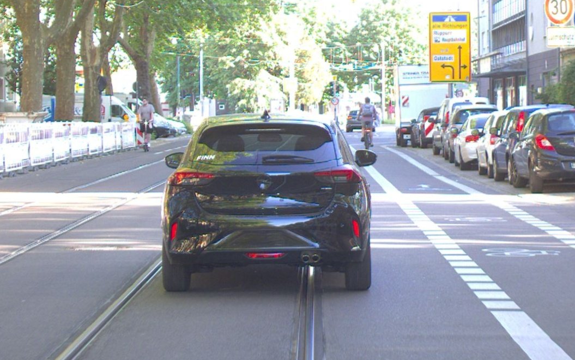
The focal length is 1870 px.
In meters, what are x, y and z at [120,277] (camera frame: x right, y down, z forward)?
(-1.47, 0.85, 16.49)

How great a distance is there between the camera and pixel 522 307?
1411 cm

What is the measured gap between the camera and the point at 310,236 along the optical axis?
1425 centimetres

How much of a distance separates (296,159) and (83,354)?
338cm

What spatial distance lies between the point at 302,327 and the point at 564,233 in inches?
359

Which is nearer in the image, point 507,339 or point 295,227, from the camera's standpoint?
point 507,339

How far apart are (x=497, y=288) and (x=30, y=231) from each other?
28.8 feet

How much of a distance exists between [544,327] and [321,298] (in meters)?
2.49

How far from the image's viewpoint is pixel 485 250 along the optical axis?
19.2 meters

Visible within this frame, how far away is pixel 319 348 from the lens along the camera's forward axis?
12.0m

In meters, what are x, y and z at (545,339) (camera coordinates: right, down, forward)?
(1.70, 1.04, 12.26)

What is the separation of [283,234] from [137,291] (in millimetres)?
1576

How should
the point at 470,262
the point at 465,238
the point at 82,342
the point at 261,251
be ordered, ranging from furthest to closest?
the point at 465,238
the point at 470,262
the point at 261,251
the point at 82,342

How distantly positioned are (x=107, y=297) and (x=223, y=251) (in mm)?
1242

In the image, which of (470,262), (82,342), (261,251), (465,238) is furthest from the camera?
(465,238)

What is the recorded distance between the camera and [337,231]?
14.3 metres

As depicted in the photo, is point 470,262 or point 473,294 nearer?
point 473,294

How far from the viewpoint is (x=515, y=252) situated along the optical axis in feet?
62.1

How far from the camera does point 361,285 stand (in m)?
14.8

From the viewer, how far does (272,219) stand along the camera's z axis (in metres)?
14.3

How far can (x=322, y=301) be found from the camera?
48.9 ft

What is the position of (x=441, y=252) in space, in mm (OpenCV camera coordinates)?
(1569, 733, 19046)

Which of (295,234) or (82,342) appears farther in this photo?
(295,234)
